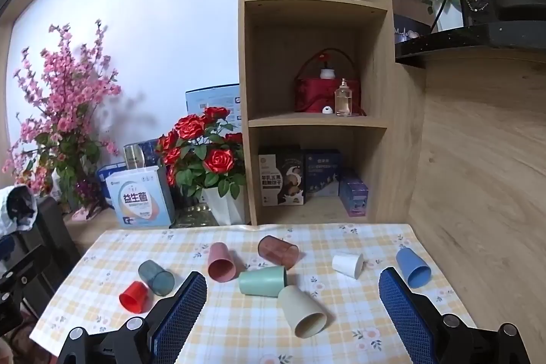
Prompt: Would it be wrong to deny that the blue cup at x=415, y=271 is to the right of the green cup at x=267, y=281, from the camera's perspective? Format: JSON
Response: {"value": "yes"}

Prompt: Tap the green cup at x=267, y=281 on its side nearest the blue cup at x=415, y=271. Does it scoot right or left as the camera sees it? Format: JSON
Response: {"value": "left"}

